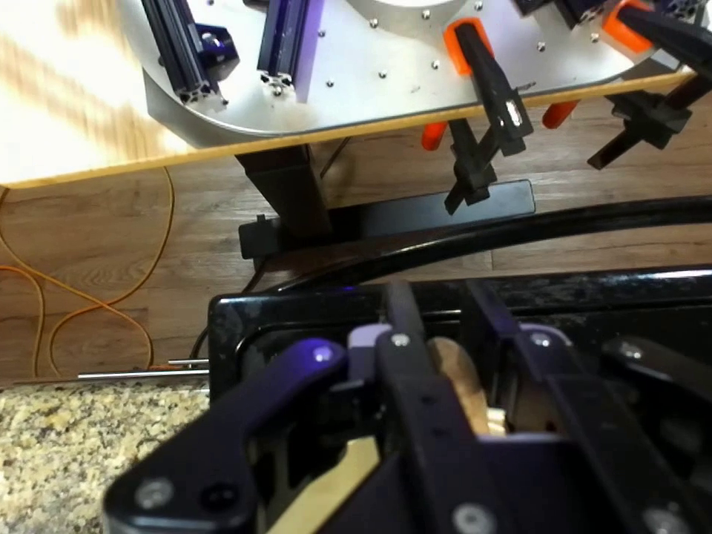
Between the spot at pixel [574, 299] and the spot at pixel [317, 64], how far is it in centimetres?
Around 25.0 centimetres

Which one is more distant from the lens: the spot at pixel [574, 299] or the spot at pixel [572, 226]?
The spot at pixel [572, 226]

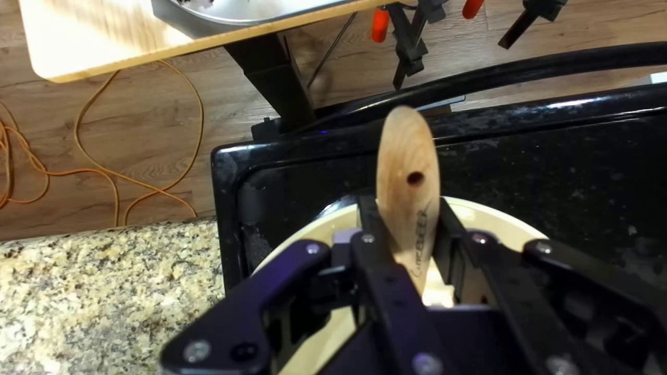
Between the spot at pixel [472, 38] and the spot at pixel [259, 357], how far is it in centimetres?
Around 137.3 centimetres

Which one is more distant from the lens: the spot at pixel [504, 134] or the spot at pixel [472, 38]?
The spot at pixel [472, 38]

